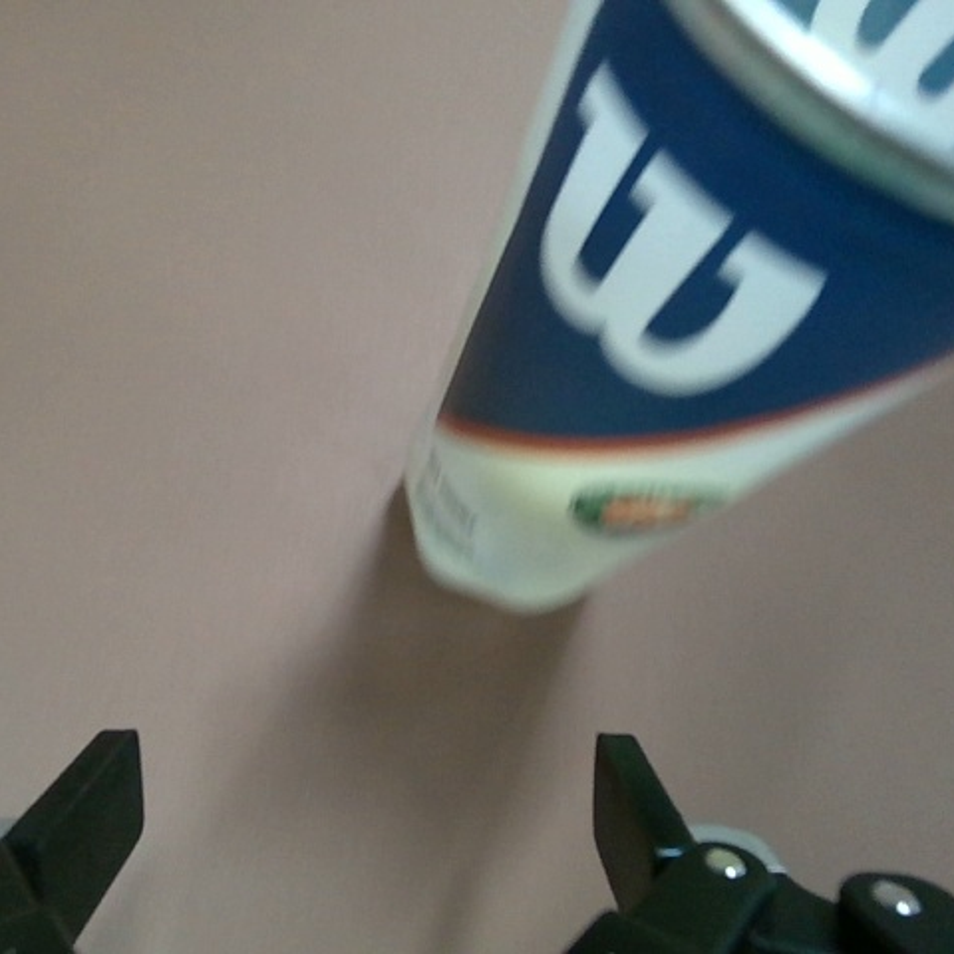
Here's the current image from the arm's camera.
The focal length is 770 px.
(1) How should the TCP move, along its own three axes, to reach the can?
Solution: That's 1.9 in right, 3.9 in up and 2.9 in back.
